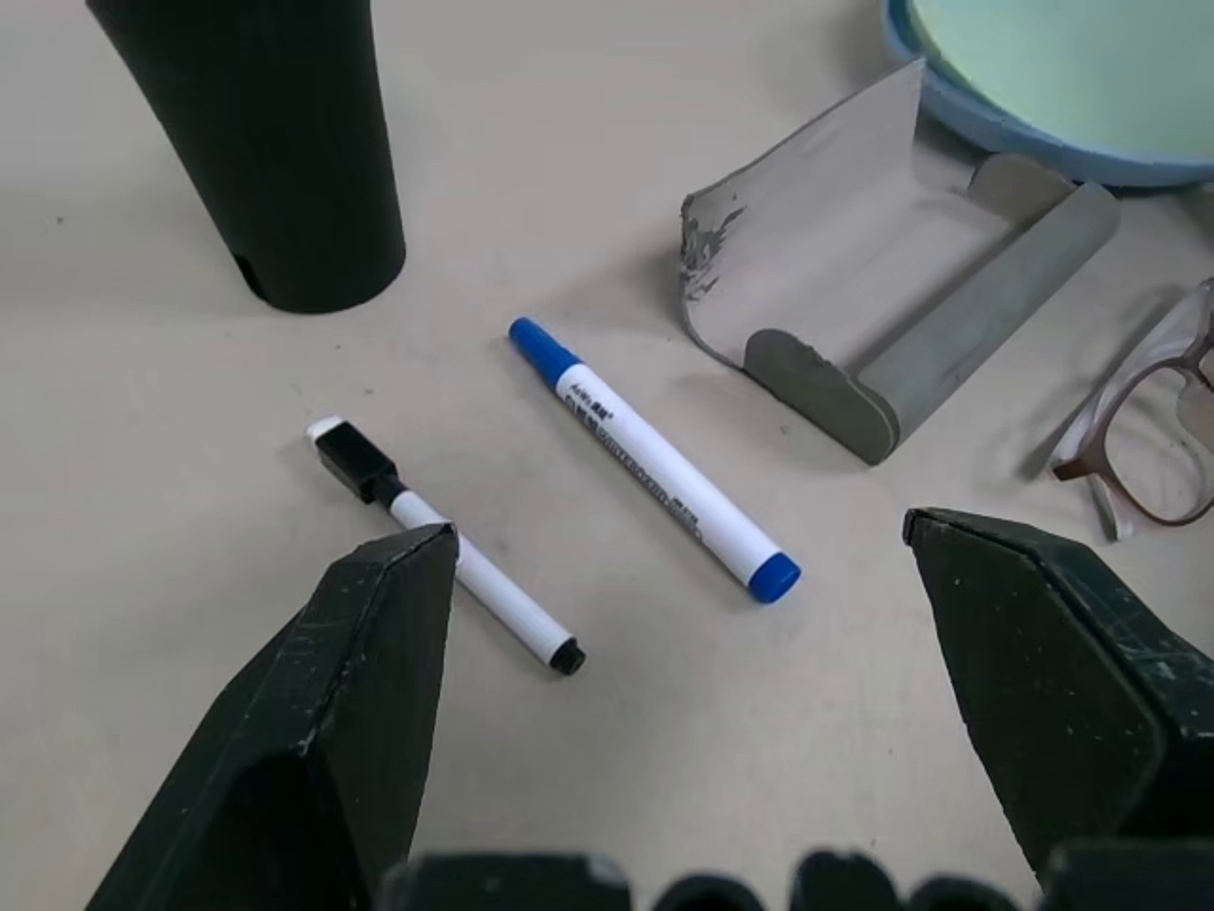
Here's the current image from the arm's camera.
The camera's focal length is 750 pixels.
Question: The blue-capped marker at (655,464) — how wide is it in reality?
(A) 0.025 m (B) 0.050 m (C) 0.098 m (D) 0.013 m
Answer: D

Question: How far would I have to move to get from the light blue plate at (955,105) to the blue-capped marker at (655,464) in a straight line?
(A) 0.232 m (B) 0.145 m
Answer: A

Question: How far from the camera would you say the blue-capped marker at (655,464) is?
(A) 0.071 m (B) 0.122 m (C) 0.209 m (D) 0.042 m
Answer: C

